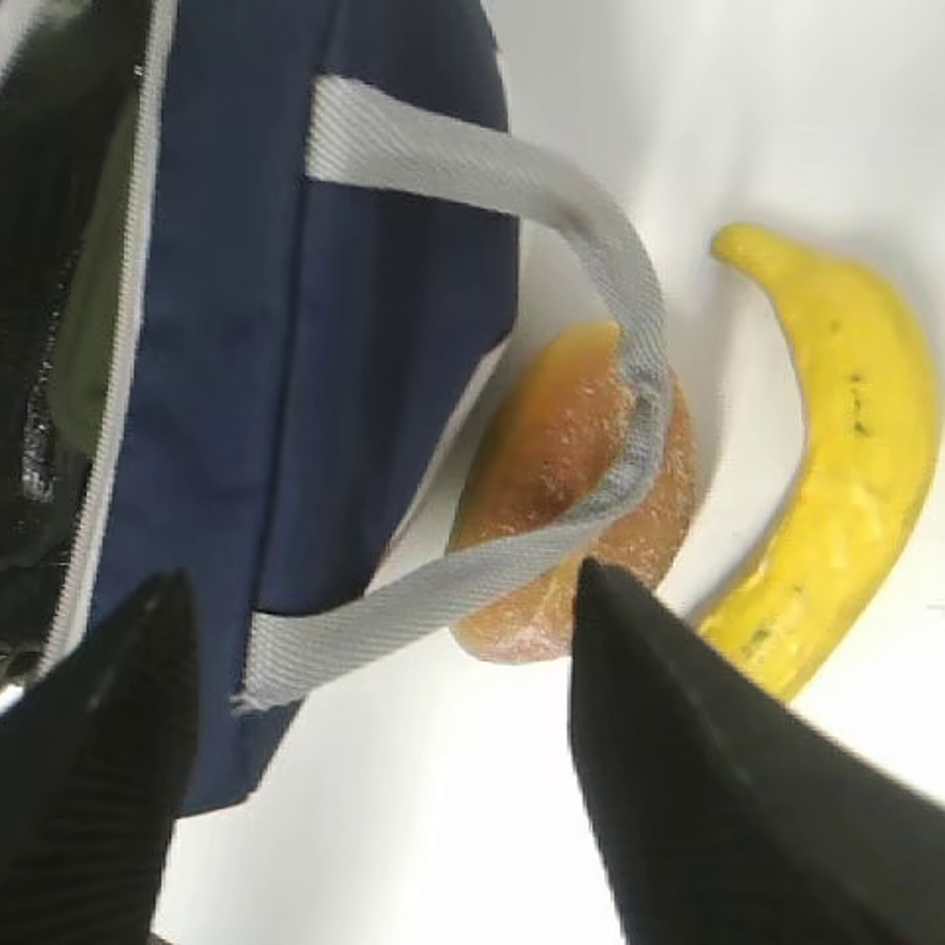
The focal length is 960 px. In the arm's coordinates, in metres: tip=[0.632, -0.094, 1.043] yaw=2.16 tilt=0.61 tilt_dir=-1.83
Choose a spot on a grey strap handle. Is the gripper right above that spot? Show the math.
Grey strap handle: at (636, 315)
Where the gripper would land: (631, 526)
Gap right in the picture ~ 0.010 m
Gap up in the picture ~ 0.058 m
Picture right, in the arm's axes = (cos(yaw), sin(yaw)) = (cos(2.16), sin(2.16)) = (-0.556, 0.831)
Picture up, in the arm's axes = (-sin(yaw), cos(yaw)) = (-0.831, -0.556)
Move = gap right * picture right + gap up * picture up = 0.010 * (-0.556, 0.831) + 0.058 * (-0.831, -0.556) = (-0.054, -0.024) m
Target = tip + move = (0.632, -0.094) + (-0.054, -0.024) = (0.578, -0.118) m
Distance to move = sqrt((-0.054)**2 + (-0.024)**2) = 0.059 m
Lined up (within 0.02 m)? 0.059 >= 0.02, so no
